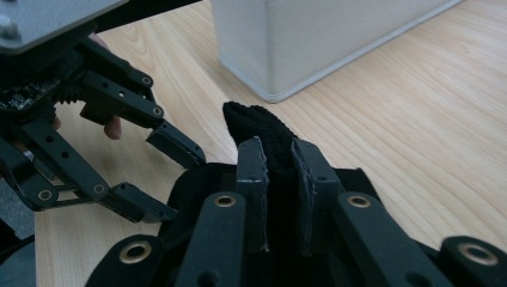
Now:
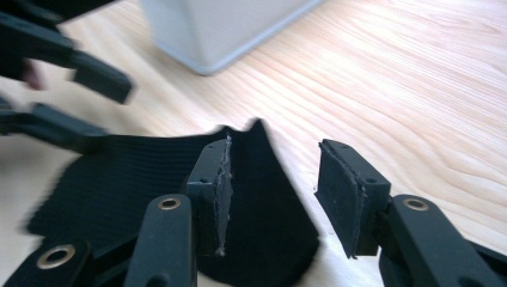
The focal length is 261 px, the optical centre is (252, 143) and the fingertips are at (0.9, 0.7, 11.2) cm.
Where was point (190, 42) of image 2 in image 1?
[264, 71]
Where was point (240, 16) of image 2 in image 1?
[316, 50]
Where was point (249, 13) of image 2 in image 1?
[324, 48]
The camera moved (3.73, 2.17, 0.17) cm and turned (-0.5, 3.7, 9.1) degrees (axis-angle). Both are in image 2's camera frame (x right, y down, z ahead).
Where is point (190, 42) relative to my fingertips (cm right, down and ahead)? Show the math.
Same point in image 1: (264, 71)
Lens distortion: small
Corrected for the turn = (264, 71) rotated by (0.5, -3.7, -9.1) degrees = (235, 69)
Parallax in x = 235 - 190 = 45 px
Pixels from centre = 235 - 252 = -17 px
Depth = (focal length · move right - pixels from centre · move ahead) / parallax = (261 · 3.73 - (-17) · 0.17) / 45 = (973.53 - (-2.89)) / 45 = 976.42 / 45 = 21.7 cm
Right of the camera = (x - centre x) · depth / focal length = (190 - 252) · 21.7 / 261 = -5.2 cm
Down from the camera = (y - centre y) · depth / focal length = (42 - 143) · 21.7 / 261 = -8.4 cm
From the fingertips = (right, down, depth) - fingertips = (-5.2, -8.4, 21.7) - (0.9, 0.7, 11.2) = (-6.1, -9.1, 10.5) cm
Would closing now pinch that exact spot? no
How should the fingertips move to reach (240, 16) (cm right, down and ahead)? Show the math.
Same point in image 1: (316, 50)
Lens distortion: small
Corrected for the turn = (316, 50) rotated by (0.5, -3.7, -9.1) degrees = (283, 41)
Parallax in x = 283 - 240 = 43 px
Pixels from centre = 283 - 252 = 31 px
Depth = (focal length · move right - pixels from centre · move ahead) / parallax = (261 · 3.73 - 31 · 0.17) / 43 = (973.53 - 5.27) / 43 = 968.26 / 43 = 22.5 cm
Right of the camera ≈ -1.0 cm
Down from the camera ≈ -11.1 cm
From the fingertips = (right, down, depth) - fingertips = (-1.0, -11.1, 22.5) - (0.9, 0.7, 11.2) = (-1.9, -11.8, 11.3) cm
Would closing now pinch that exact spot? no
